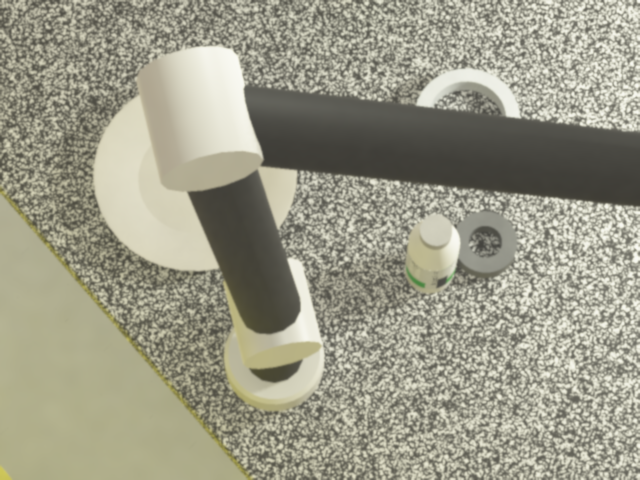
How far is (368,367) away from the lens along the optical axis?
2463mm

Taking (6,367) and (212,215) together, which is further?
(6,367)

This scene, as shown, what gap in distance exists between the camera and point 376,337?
2472 mm

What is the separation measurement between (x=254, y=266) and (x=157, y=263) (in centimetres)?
43.5

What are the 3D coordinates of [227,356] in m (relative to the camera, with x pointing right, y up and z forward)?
(-0.087, -0.109, 2.430)

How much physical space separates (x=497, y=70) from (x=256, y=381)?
401mm

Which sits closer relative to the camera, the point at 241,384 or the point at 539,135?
the point at 539,135

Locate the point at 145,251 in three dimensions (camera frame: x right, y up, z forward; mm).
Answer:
(-166, -11, 2477)

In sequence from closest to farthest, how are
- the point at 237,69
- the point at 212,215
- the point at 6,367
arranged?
the point at 237,69 < the point at 212,215 < the point at 6,367

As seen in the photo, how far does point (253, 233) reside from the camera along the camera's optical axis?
6.474ft

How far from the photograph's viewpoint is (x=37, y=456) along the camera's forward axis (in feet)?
10.314

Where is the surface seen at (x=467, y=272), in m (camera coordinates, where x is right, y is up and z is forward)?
(0.141, -0.031, 2.489)

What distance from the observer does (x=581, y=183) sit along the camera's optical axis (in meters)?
1.876

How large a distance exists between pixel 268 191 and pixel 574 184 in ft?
2.199

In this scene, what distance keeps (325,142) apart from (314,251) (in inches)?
27.98

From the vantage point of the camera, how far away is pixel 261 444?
244.0 centimetres

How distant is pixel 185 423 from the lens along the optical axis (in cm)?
315.7

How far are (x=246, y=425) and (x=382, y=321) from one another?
0.539 feet

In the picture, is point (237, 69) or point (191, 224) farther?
point (191, 224)

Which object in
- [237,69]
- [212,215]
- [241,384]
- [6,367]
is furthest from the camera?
[6,367]

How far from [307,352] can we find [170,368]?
0.211 metres

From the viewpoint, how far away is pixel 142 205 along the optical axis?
2504 millimetres

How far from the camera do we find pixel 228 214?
190.7 cm
